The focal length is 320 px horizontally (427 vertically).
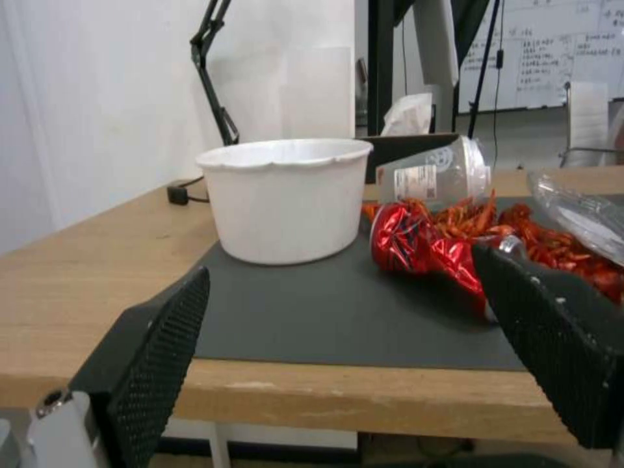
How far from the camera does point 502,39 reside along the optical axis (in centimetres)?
224.6

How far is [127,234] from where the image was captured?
1.630 ft

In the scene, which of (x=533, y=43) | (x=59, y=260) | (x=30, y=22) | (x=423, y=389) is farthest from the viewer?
(x=533, y=43)

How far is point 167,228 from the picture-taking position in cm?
51.2

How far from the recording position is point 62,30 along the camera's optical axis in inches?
32.25

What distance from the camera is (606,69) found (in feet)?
7.223

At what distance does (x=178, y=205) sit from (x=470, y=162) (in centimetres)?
52.7

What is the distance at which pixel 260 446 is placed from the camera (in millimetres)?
1073

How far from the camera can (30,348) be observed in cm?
25.5

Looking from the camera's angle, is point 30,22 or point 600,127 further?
point 600,127

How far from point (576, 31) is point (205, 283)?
2.993 metres

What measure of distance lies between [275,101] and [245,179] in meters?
0.521

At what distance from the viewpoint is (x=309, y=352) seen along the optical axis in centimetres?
22.7

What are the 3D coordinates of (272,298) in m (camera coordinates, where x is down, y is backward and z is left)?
(0.042, -0.297, 0.037)

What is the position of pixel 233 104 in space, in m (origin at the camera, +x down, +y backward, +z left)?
(-0.257, -0.809, 0.200)

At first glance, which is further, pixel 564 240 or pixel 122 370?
pixel 564 240

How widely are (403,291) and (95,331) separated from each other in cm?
27.4

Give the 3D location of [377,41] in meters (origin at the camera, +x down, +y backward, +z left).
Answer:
(-0.406, -0.871, -0.181)

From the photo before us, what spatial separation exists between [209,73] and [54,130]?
487 millimetres

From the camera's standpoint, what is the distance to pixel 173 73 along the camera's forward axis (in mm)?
810

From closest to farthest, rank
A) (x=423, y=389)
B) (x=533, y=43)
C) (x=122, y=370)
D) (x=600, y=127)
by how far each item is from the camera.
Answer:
(x=122, y=370) → (x=423, y=389) → (x=600, y=127) → (x=533, y=43)

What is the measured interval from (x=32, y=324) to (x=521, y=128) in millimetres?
3060

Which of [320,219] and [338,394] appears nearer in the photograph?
[338,394]
